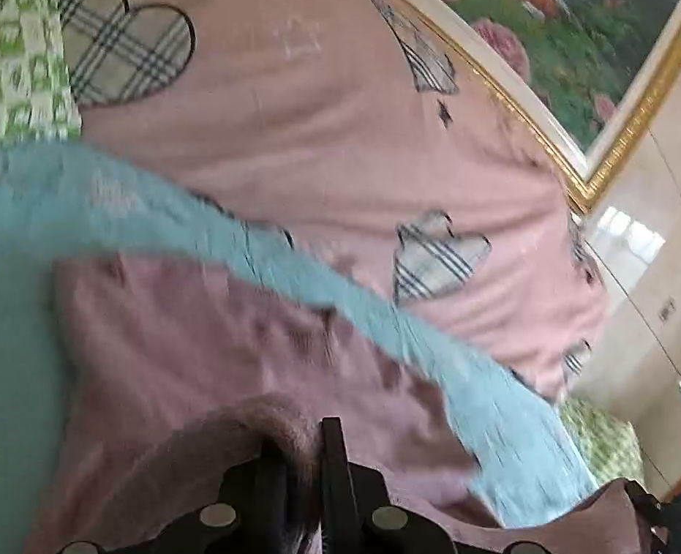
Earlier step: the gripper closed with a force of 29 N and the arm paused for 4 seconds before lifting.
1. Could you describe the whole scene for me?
A black gripper is working with a mauve knitted garment spread on a turquoise cover. Behind it lies a pink cloth with plaid heart and star patches, with green and white patterned fabric at the sides. A gold-framed floral picture and shiny pale tiles are visible at the right.
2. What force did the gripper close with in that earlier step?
The gripper closed with a force of 29 N.
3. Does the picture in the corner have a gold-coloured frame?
Yes, it does.
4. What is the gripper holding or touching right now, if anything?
It is gripping a fold of the fuzzy mauve knitted fabric.
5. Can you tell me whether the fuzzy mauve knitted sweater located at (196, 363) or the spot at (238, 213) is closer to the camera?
fuzzy mauve knitted sweater located at (196, 363)
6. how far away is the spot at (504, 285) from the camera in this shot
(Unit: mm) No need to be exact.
862
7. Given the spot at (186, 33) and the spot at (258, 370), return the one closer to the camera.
spot at (258, 370)
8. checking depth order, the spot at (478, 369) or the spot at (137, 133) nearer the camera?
spot at (137, 133)
